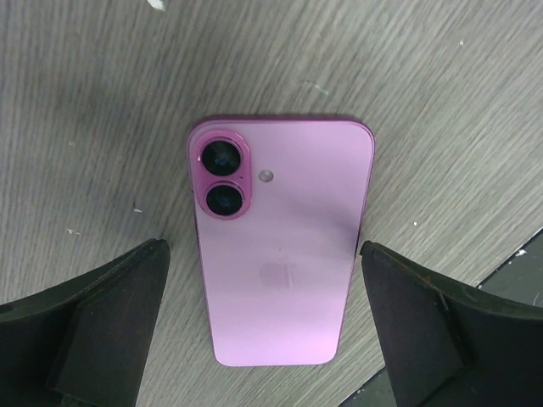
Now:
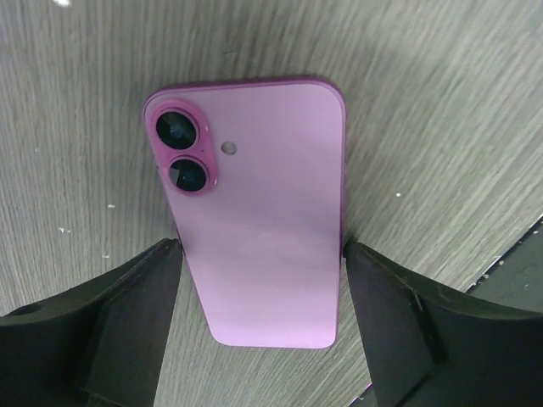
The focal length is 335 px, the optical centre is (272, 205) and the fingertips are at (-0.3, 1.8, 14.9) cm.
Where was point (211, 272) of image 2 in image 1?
[227, 290]
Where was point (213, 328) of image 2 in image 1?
[216, 348]
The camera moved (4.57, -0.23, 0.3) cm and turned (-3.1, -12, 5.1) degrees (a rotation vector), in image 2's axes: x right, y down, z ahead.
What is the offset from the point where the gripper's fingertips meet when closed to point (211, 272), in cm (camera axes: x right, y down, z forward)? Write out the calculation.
Match in image 1: (227, 290)
Lens distortion: small
Corrected for the turn = (227, 290) rotated by (3.1, 12, -5.1) degrees = (304, 271)
Shift in x = 304 - 211 = 93 px
Pixels from centre = 304 - 272 = 32 px
Depth = (focal length · move right - pixels from centre · move ahead) / shift = (335 · 4.57 - 32 · 0.3) / 93 = (1530.95 - 9.6) / 93 = 1521.35 / 93 = 16.4 cm
Right of the camera = (x - centre x) · depth / focal length = (211 - 272) · 16.4 / 335 = -3.0 cm
Down from the camera = (y - centre y) · depth / focal length = (272 - 205) · 16.4 / 335 = 3.3 cm
From the fingertips = (right, down, depth) - fingertips = (-3.0, 3.3, 16.4) - (-0.3, 1.8, 14.9) = (-2.7, 1.5, 1.5) cm
Would closing now pinch that exact spot? no
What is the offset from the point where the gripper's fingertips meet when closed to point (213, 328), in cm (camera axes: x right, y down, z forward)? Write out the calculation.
Match in image 1: (216, 348)
Lens distortion: small
Corrected for the turn = (216, 348) rotated by (3.1, 12, -5.1) degrees = (299, 327)
Shift in x = 299 - 213 = 86 px
Pixels from centre = 299 - 272 = 27 px
Depth = (focal length · move right - pixels from centre · move ahead) / shift = (335 · 4.57 - 27 · 0.3) / 86 = (1530.95 - 8.1) / 86 = 1522.85 / 86 = 17.7 cm
Right of the camera = (x - centre x) · depth / focal length = (213 - 272) · 17.7 / 335 = -3.1 cm
Down from the camera = (y - centre y) · depth / focal length = (328 - 205) · 17.7 / 335 = 6.5 cm
From the fingertips = (right, down, depth) - fingertips = (-3.1, 6.5, 17.7) - (-0.3, 1.8, 14.9) = (-2.8, 4.7, 2.8) cm
Would closing now pinch that exact spot? no
